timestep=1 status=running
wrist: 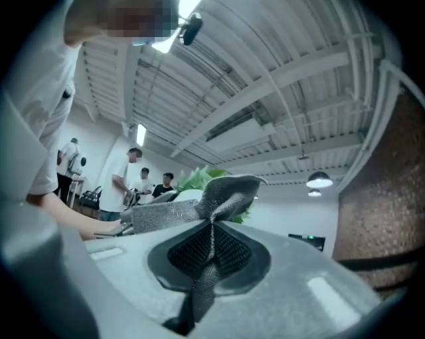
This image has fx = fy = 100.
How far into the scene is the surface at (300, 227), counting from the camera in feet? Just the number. 11.6
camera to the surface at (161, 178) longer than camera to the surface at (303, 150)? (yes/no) yes
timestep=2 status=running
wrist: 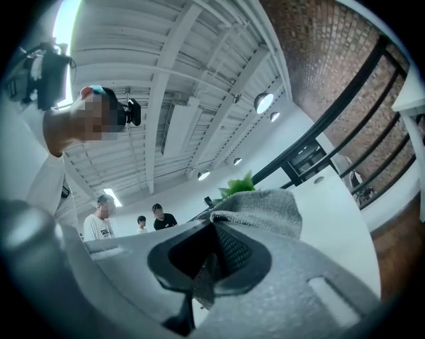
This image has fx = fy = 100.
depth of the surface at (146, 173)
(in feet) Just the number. 9.3
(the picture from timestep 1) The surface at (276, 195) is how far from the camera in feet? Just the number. 16.4
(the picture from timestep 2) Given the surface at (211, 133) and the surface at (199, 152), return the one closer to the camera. surface at (211, 133)
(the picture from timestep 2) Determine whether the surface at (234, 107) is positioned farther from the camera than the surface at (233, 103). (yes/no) yes
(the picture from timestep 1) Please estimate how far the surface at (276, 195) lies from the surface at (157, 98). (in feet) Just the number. 21.4
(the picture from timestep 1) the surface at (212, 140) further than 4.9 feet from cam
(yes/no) yes
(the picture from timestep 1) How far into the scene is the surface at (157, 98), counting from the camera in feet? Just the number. 5.7
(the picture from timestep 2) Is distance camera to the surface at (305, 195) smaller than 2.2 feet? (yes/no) yes
